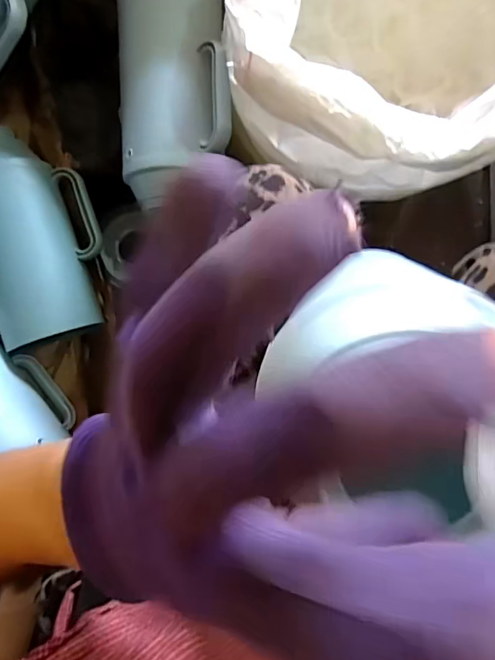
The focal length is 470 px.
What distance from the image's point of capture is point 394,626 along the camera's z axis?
92mm

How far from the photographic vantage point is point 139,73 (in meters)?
0.614

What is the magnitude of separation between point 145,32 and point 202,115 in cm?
14.2

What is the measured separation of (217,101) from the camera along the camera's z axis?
58.9 cm

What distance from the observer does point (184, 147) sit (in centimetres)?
61.4

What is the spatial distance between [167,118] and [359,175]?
0.890ft

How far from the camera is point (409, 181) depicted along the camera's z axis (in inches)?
20.56

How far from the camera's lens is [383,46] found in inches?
21.55

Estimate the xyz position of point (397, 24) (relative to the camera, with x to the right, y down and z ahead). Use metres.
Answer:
(0.178, -0.365, 0.548)

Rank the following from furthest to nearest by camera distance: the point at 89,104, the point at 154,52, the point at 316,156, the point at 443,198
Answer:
the point at 443,198 > the point at 89,104 > the point at 154,52 > the point at 316,156

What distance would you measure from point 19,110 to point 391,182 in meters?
0.658

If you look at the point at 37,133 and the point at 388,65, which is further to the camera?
the point at 37,133

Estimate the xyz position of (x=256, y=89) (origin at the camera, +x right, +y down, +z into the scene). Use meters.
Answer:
(0.009, -0.251, 0.476)

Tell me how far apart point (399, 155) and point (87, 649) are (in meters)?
0.464

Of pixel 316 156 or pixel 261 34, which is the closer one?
pixel 261 34

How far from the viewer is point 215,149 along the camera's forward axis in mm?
613

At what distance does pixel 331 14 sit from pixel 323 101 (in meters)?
0.181

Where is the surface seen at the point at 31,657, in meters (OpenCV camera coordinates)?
(-0.095, 0.142, 0.209)

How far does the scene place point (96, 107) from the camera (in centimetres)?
74.0

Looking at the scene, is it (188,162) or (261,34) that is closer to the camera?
(261,34)

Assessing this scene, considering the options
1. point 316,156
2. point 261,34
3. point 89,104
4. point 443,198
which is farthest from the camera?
point 443,198

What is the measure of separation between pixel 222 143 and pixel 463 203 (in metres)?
0.472

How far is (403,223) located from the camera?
0.845 meters
